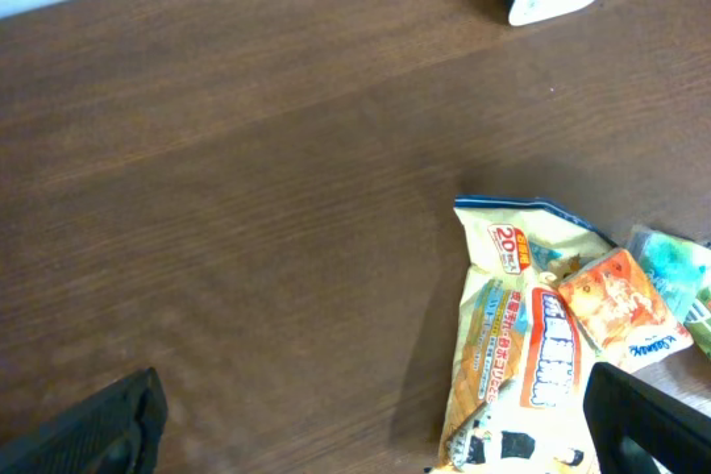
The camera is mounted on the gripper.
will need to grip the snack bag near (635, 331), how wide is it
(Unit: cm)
5 cm

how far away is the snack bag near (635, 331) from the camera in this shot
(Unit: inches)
11 in

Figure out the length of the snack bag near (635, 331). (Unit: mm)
77 mm

